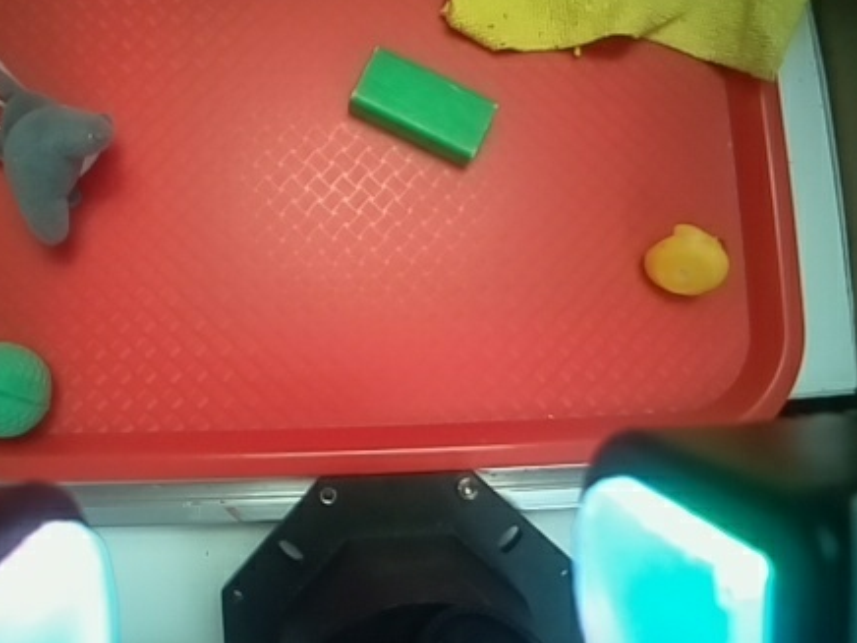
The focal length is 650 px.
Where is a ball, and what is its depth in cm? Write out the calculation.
Position in the image: (2, 388)
Edge pixels: (1, 343), (1, 439)
Size in pixels = 439 − 343 = 96 px
True size ≈ 4.2 cm
Depth = focal length × true size / size in pixels = 650 × 4.2 / 96 = 28.4 cm
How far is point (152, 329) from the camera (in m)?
0.30
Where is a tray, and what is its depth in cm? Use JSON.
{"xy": [342, 435], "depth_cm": 29.0}
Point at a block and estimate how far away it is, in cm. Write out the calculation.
Position in the image: (423, 109)
Edge pixels: (360, 77), (484, 137)
Size in pixels = √((484 − 360)² + (137 − 77)²) = 138 px
True size ≈ 6.3 cm
Depth = focal length × true size / size in pixels = 650 × 6.3 / 138 = 29.7 cm
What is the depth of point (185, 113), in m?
0.31
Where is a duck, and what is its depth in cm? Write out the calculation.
Position in the image: (686, 260)
Edge pixels: (660, 287), (719, 238)
Size in pixels = √((719 − 660)² + (287 − 238)²) = 77 px
True size ≈ 3.3 cm
Depth = focal length × true size / size in pixels = 650 × 3.3 / 77 = 27.9 cm
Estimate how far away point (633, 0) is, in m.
0.30
